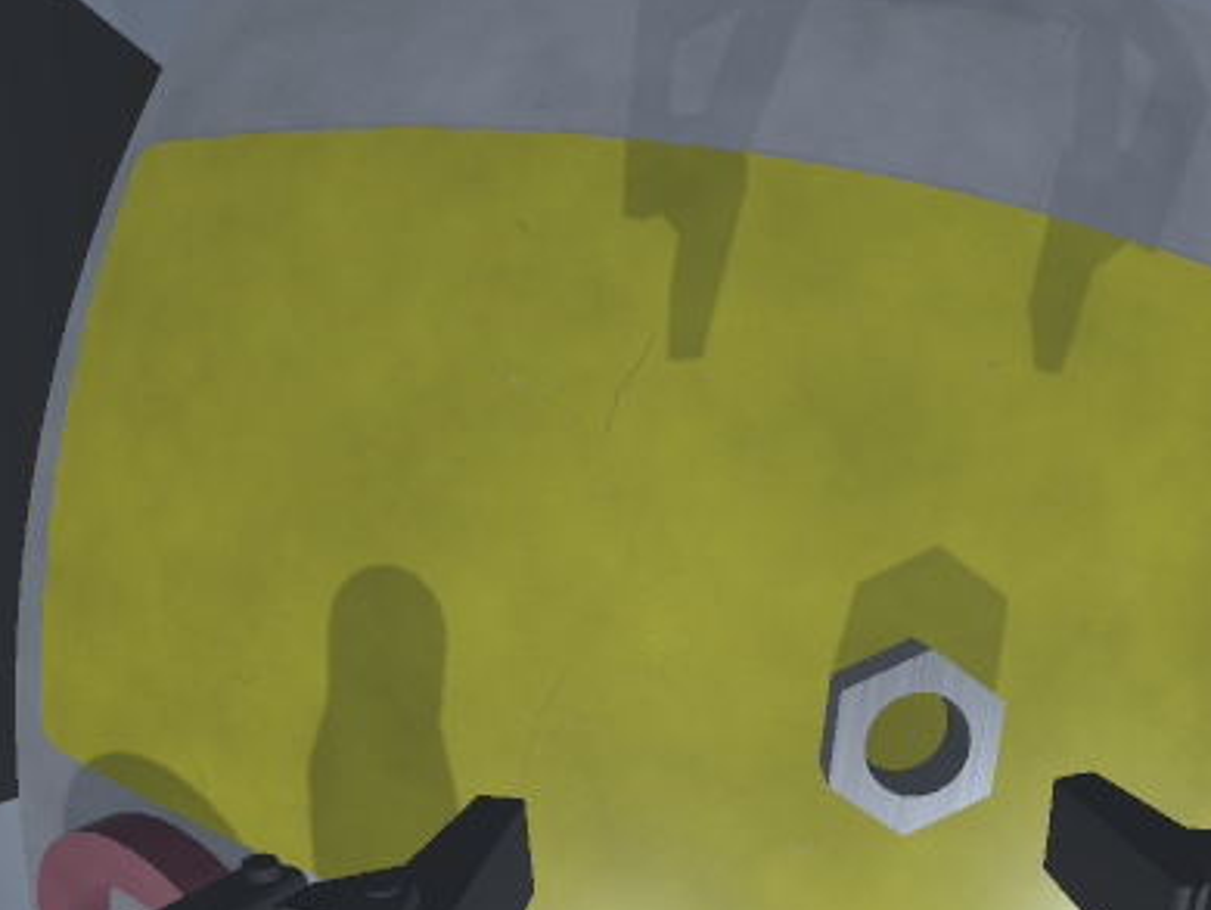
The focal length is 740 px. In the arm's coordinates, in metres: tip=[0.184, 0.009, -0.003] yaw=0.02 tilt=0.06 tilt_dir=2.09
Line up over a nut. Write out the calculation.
Nut: pixel (939, 771)
Spot straight below the gripper: (773, 714)
Offset right in the picture ≈ 0.039 m
Offset up in the picture ≈ -0.014 m
Picture right, in the arm's axes = (cos(yaw), sin(yaw)) = (cos(0.02), sin(0.02)) = (1.000, 0.020)
Picture up, in the arm's axes = (-sin(yaw), cos(yaw)) = (-0.020, 1.000)
Move = offset right × picture right + offset up × picture up = 0.039 × (1.000, 0.020) + (-0.014) × (-0.020, 1.000) = (0.039, -0.013) m
Target = tip + move = (0.184, 0.009) + (0.039, -0.013) = (0.223, -0.004) m
Length of the move = √(0.039² + (-0.013)²) = 0.041 m
Lined up to begin with (within 0.02 m)? 0.041 ≥ 0.02, so no
